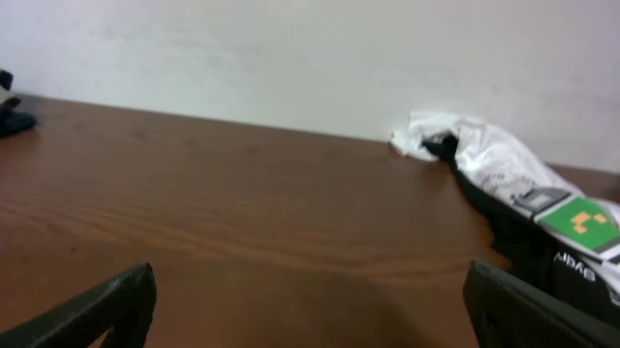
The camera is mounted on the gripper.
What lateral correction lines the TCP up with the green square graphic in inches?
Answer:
About 10.7 in right, I think.
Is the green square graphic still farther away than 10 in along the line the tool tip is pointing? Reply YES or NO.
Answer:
NO.
